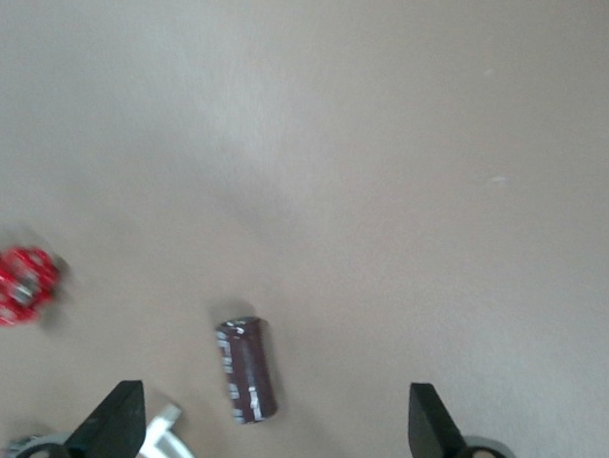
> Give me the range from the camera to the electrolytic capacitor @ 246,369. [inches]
Somewhere near 10.8 in.
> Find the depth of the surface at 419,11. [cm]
That's 29.7 cm.
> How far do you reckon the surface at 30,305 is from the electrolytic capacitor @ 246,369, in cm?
14.6 cm
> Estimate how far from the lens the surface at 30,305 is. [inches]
I'd estimate 11.3 in.
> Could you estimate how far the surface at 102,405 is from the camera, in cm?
Roughly 13.0 cm.
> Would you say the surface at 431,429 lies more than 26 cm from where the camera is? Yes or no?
no
